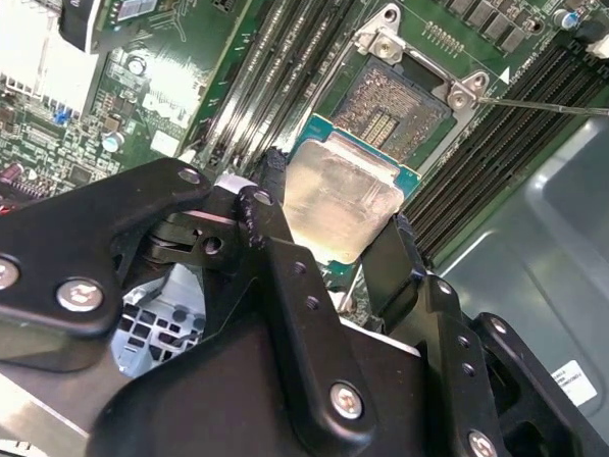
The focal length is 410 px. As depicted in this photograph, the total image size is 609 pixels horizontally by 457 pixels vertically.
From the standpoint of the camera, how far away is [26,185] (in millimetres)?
237

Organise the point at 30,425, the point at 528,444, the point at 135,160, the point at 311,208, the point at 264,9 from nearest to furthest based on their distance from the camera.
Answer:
the point at 30,425 < the point at 528,444 < the point at 311,208 < the point at 264,9 < the point at 135,160

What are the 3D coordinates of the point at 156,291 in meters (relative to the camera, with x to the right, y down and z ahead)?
(-0.109, 0.046, 0.297)

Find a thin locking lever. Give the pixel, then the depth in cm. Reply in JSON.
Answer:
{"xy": [542, 105], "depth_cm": 19.2}

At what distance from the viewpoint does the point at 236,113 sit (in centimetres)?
20.8

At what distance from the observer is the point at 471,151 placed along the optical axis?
8.57 inches

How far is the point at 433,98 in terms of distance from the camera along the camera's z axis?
0.20 metres

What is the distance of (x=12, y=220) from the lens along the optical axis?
65mm

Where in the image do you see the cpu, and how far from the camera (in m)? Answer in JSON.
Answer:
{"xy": [340, 199], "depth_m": 0.142}

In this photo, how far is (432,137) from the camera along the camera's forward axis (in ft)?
0.70

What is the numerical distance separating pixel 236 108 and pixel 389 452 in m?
0.18

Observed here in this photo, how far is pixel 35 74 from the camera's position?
194mm

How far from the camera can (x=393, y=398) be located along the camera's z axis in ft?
0.25

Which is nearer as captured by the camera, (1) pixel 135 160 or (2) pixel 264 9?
(2) pixel 264 9

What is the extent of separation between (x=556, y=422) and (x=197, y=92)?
19.7cm

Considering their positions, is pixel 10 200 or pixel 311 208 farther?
pixel 10 200

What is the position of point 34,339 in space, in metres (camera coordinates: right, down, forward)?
(-0.037, 0.015, 0.055)

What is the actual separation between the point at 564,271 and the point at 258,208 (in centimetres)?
15.7
